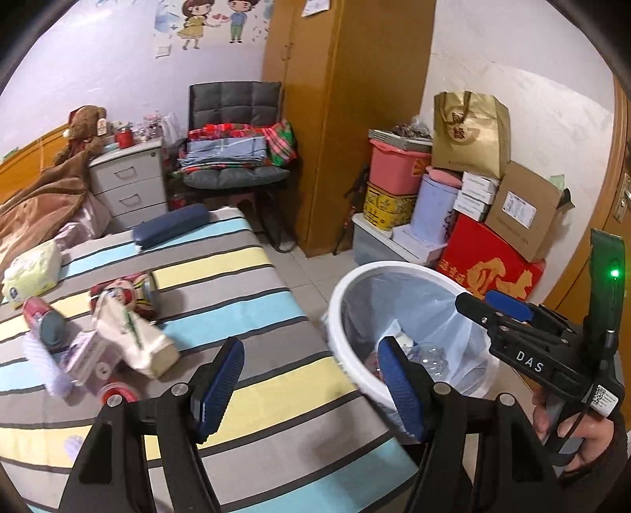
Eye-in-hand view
Find which of the striped bed at column 245, row 284 and the spot at column 283, row 223 lies farther from the camera. Format: JSON
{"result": "spot at column 283, row 223"}
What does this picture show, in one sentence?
It shows a cluttered bedroom where black grippers are positioned near a lined bin and a bed with assorted items lying on it.
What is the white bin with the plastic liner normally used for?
It is normally used for collecting rubbish.
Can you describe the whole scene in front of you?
I'm looking at a bedroom with a striped bed that has cans, packages and other small items scattered on it. Next to the bed is a white bin with a plastic liner, and behind it are a dark office chair with folded cloths on the seat, a wooden wardrobe and a pile of boxes and containers. On the right, a hand is holding another black gripper device.
